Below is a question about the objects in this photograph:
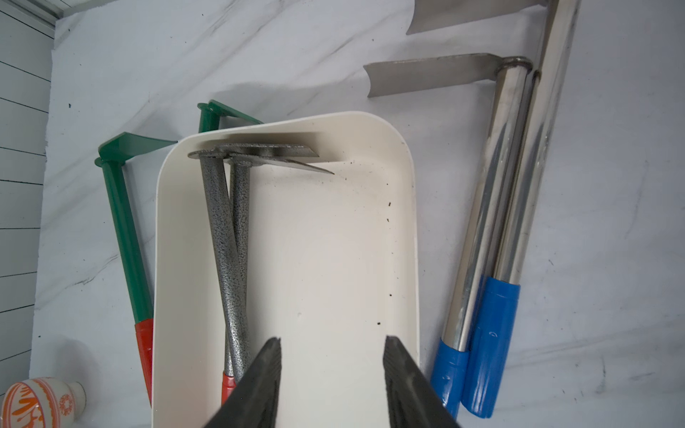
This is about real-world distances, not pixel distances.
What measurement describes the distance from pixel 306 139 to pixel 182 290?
207mm

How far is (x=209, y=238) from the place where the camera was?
0.970 ft

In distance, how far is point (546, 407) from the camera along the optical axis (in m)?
0.210

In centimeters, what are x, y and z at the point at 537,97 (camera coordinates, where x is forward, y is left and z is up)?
(20.5, -17.4, 9.3)

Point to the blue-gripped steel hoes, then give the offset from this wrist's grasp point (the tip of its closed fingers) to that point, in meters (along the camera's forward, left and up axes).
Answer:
(497,185), offset (0.113, -0.141, 0.074)

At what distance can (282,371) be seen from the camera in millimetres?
79

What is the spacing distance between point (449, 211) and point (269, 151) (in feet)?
0.623

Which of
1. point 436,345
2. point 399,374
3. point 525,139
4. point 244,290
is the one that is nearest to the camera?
point 399,374

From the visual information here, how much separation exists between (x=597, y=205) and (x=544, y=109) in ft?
0.295

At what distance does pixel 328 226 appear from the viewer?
0.269 metres

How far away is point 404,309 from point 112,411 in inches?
17.77

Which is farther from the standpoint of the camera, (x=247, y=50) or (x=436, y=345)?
(x=247, y=50)

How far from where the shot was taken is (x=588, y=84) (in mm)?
214

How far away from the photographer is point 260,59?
1.038 ft

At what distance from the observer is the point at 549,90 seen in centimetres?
20.4

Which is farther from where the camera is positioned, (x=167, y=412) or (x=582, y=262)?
(x=167, y=412)

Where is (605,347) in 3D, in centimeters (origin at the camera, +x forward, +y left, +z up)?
(20.1, -22.8, -10.4)

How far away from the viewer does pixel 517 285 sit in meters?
0.202
